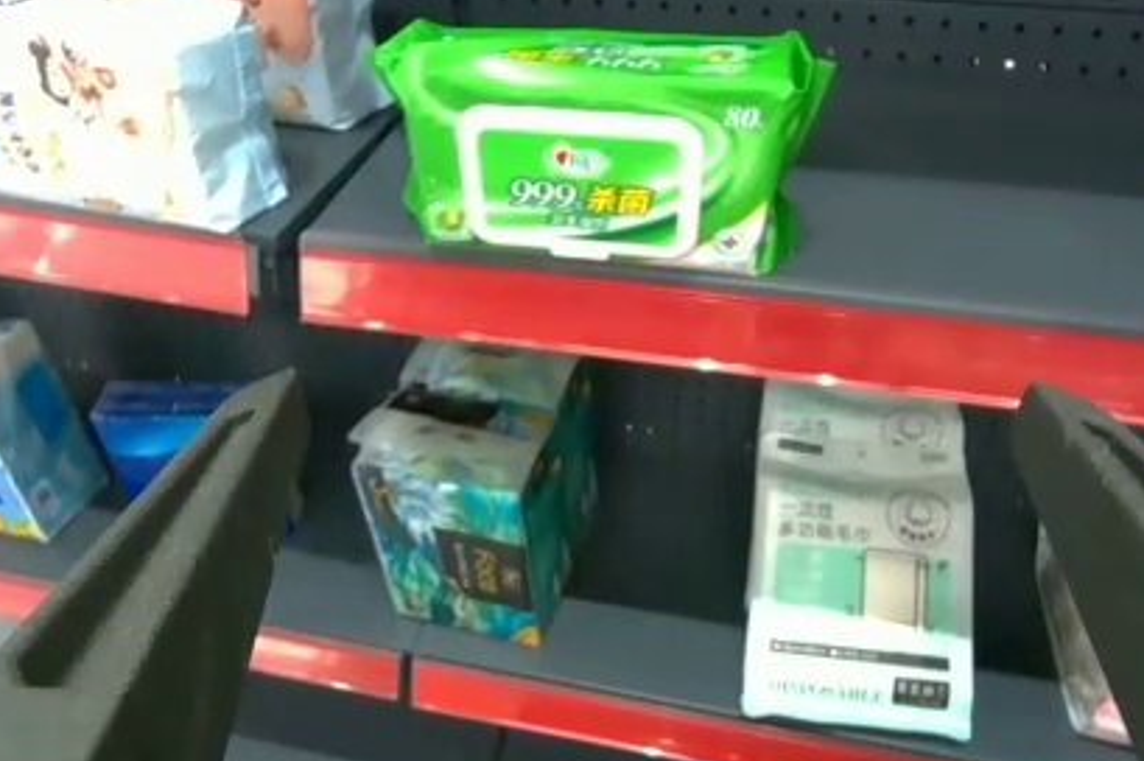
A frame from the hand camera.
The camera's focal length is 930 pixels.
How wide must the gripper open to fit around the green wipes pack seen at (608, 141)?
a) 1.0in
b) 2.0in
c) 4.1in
c) 4.1in
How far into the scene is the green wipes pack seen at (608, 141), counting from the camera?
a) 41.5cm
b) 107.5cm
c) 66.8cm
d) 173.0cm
a) 41.5cm
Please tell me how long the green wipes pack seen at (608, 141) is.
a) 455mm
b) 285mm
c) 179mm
c) 179mm
